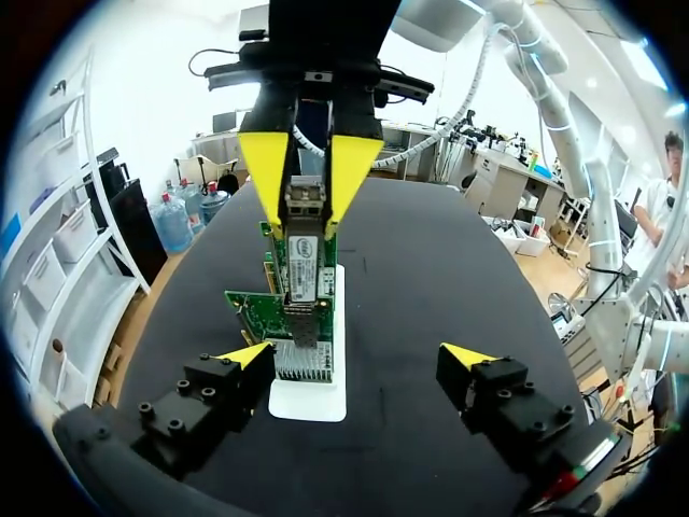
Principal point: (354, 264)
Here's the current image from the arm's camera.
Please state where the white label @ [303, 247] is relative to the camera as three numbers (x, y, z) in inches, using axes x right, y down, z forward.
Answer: [-0.8, -0.3, 3.5]
